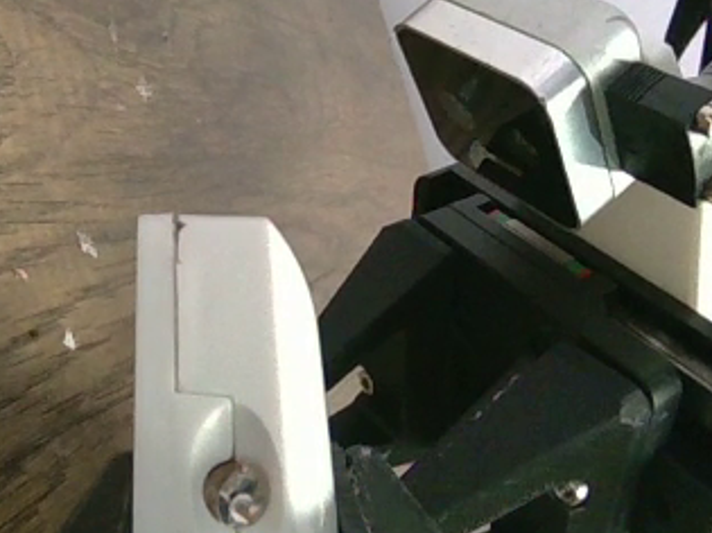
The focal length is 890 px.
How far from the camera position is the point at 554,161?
16.5 cm

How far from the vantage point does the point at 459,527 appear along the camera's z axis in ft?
0.53

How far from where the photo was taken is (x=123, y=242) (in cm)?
19.7

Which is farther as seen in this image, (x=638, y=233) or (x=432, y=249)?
(x=432, y=249)

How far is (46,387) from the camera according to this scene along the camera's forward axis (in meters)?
0.16

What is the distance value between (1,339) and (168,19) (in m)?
0.14

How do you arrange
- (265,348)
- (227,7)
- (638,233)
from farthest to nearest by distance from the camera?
(227,7) > (638,233) > (265,348)

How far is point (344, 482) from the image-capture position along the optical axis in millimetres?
89

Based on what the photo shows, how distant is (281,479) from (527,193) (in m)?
0.13

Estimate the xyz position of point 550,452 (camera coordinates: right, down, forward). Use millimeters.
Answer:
(34, 32, 166)

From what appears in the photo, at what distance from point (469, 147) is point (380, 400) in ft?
0.23

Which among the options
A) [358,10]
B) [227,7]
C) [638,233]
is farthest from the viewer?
[358,10]

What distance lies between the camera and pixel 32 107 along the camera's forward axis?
0.567 feet

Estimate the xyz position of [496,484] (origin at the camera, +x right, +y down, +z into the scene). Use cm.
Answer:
(2.4, 3.8, 16.2)

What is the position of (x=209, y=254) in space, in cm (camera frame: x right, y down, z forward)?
(-1.3, -0.1, 7.7)

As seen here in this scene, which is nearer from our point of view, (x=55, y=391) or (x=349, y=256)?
(x=55, y=391)

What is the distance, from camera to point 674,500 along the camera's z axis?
18.9 cm

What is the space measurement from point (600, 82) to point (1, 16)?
116 mm

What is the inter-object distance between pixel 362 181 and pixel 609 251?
267 millimetres

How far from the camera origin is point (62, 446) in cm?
15.7

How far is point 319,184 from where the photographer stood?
374mm

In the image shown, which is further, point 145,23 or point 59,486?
point 145,23

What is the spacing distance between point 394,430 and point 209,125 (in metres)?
0.11
